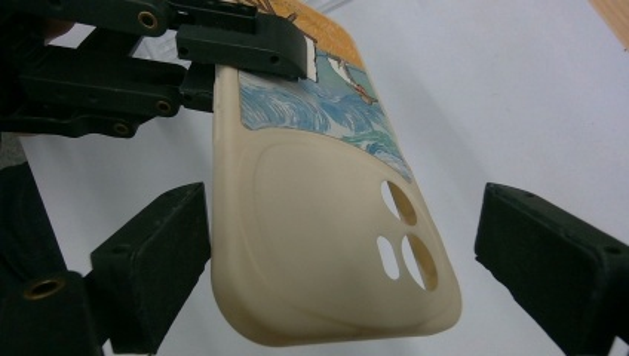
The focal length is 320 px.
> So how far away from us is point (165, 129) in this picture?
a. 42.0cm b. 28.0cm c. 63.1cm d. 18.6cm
b. 28.0cm
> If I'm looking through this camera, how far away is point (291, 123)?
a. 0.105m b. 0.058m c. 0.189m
a. 0.105m
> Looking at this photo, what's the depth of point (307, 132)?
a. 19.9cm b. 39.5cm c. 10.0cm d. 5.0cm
c. 10.0cm
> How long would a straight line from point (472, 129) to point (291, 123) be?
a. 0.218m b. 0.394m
a. 0.218m
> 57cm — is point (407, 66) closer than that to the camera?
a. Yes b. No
a. Yes
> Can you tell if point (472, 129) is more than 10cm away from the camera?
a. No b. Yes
b. Yes
